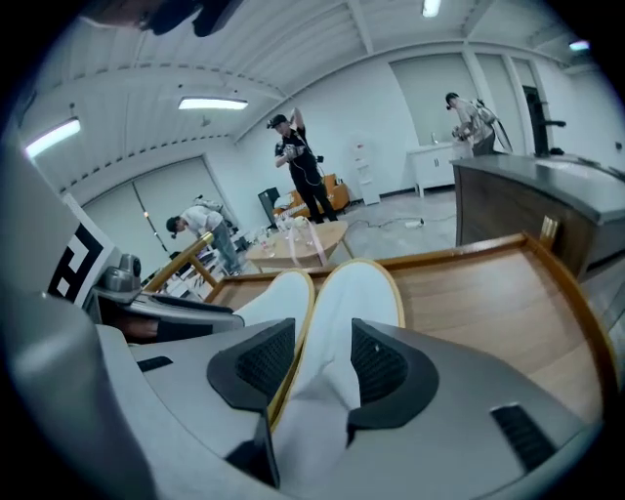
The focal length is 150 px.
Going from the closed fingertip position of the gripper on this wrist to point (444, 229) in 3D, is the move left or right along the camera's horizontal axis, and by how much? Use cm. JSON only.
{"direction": "right", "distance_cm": 124.3}

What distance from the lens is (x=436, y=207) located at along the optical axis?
163.7cm

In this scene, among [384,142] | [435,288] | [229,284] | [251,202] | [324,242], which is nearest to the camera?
[435,288]

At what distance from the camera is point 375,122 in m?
2.031

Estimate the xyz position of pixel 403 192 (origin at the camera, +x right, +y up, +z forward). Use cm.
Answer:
(161.6, 108.8, 256.3)

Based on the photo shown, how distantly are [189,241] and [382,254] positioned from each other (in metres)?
3.459

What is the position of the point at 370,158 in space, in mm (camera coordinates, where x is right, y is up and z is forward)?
(905, 1639, 2375)

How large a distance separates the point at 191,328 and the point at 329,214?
1.868m

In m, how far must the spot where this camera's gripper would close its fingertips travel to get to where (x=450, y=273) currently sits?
0.167

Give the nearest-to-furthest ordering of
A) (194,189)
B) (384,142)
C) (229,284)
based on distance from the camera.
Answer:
(229,284) < (384,142) < (194,189)

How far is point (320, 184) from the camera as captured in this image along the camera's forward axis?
1.687 meters

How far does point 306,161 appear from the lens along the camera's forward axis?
1.512 m

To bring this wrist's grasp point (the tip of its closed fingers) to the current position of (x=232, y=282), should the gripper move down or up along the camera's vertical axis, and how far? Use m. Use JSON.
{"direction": "down", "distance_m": 0.036}

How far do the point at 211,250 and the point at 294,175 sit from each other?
2323mm

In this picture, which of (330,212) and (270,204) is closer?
(330,212)

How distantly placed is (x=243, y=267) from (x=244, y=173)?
2659mm

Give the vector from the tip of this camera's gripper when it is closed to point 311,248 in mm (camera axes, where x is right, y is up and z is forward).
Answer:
(-52, 53, 783)

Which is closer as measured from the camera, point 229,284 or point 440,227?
point 229,284

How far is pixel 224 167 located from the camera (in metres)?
2.929

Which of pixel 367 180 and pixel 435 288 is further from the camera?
pixel 367 180

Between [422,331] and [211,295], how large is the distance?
17.26 inches

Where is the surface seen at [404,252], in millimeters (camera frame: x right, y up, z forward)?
(738, -34, 1199)

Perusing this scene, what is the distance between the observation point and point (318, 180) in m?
1.657

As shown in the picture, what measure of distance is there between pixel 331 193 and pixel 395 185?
126.6 cm

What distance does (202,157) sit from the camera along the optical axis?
2.563 m

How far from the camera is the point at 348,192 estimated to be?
2.978 m

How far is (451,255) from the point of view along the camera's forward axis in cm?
14.9
